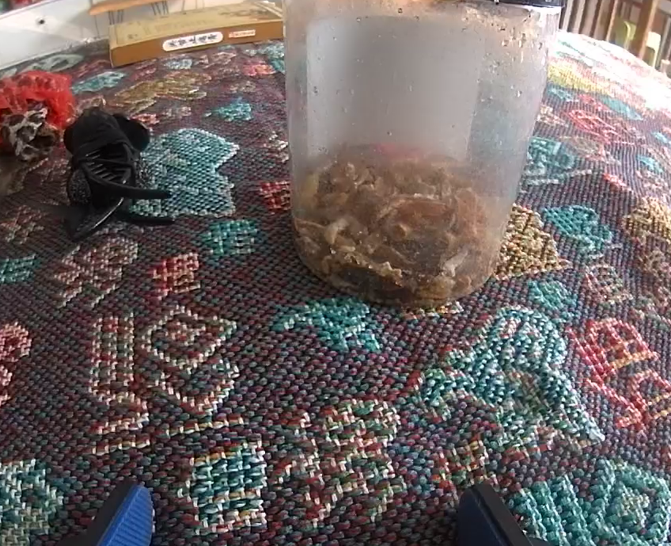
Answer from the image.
Input: Camera distance of the point at (204, 29) (cm)? Leave out the unit.
Output: 39.6
Input: Camera distance of the point at (615, 501) (cm)? Leave out the unit.
Output: 11.1
Input: Camera distance of the point at (600, 360) (cm)? Leave out the unit.
Output: 15.3
Input: Camera distance of the point at (461, 334) (cm)? Leave out the unit.
Output: 15.7
Input: Camera distance of the point at (467, 231) (cm)? Leave out the unit.
Output: 15.2
Input: Camera distance of the point at (230, 157) (cm)? Leave out the unit.
Output: 23.9
